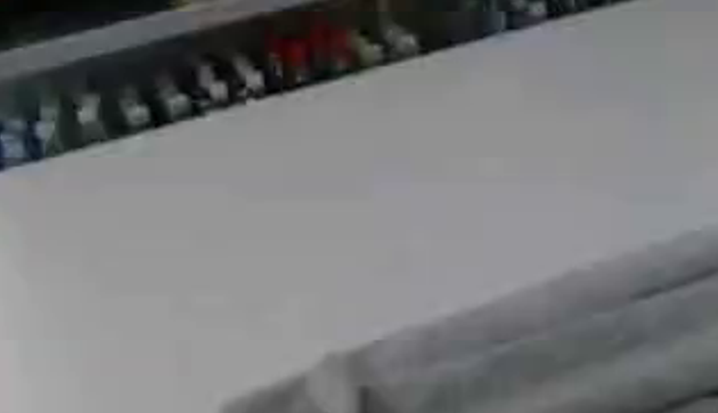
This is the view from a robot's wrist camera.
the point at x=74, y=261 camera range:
383 mm
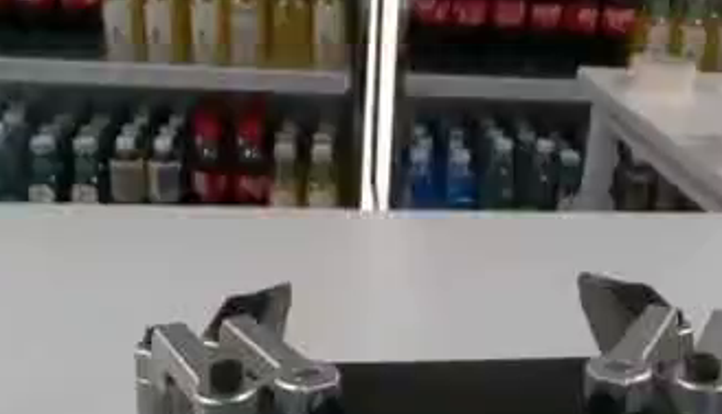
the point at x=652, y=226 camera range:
602 mm
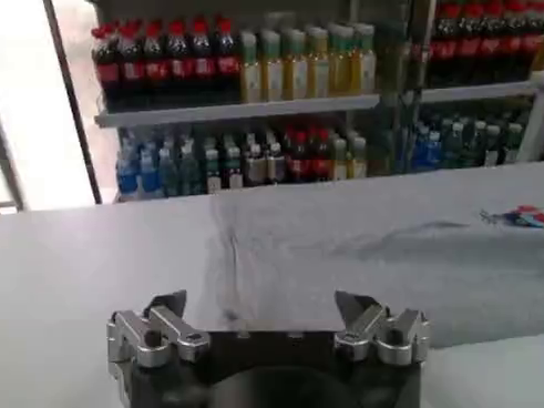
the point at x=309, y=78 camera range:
1154 mm
